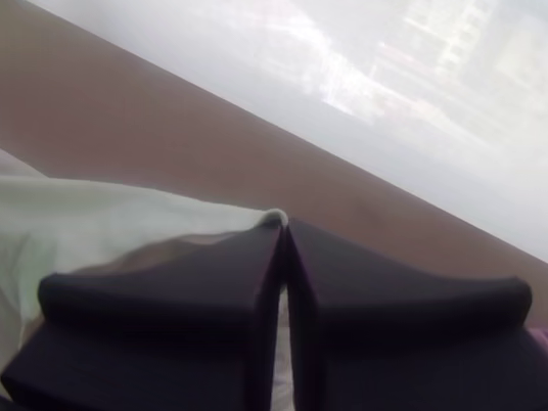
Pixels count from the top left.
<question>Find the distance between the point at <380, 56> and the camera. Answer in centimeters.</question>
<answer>43.4 cm</answer>
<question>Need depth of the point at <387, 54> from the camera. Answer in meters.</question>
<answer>0.426 m</answer>
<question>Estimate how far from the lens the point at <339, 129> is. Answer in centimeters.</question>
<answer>58.4 cm</answer>
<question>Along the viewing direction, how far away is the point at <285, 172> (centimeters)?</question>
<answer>31.4 cm</answer>
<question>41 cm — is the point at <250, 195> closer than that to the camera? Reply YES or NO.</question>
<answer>YES</answer>
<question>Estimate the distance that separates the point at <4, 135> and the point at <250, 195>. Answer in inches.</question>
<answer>10.9 in</answer>
